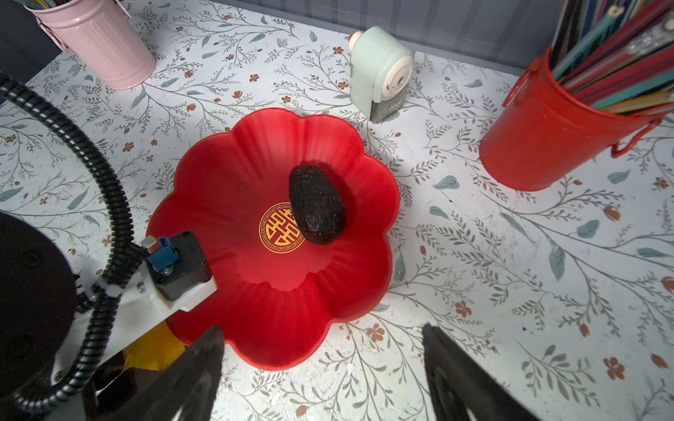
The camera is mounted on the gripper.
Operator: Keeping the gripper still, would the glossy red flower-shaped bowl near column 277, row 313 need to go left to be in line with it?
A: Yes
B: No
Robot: B
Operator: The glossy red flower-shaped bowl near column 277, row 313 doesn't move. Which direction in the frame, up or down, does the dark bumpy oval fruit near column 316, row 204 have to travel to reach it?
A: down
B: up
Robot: A
